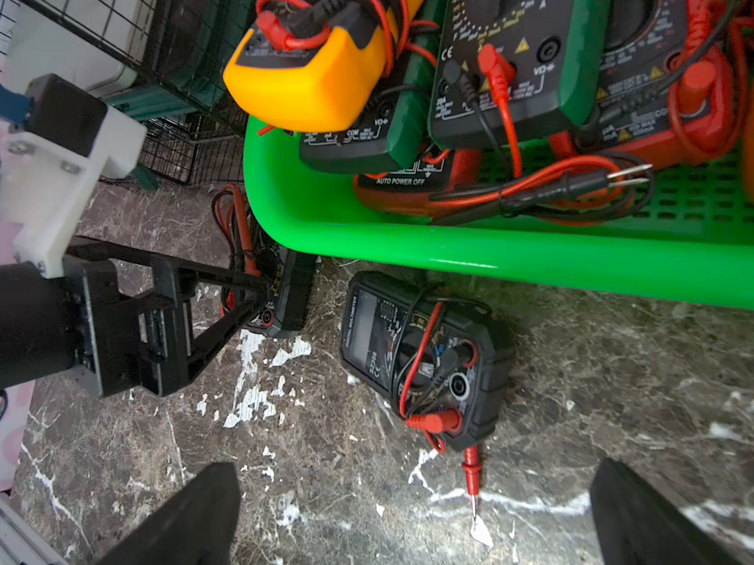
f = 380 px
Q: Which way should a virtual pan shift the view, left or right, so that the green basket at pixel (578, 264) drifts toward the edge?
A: left
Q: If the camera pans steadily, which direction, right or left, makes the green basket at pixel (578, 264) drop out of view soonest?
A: left
